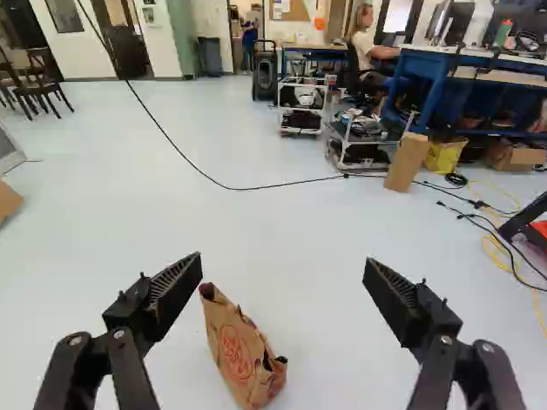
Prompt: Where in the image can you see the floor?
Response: (x=110, y=214)

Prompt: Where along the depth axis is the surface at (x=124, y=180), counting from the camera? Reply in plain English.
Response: Depth: 1.78 meters.

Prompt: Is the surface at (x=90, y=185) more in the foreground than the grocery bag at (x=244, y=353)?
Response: no

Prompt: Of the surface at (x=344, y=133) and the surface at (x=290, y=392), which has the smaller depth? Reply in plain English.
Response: The surface at (x=290, y=392) is in front.

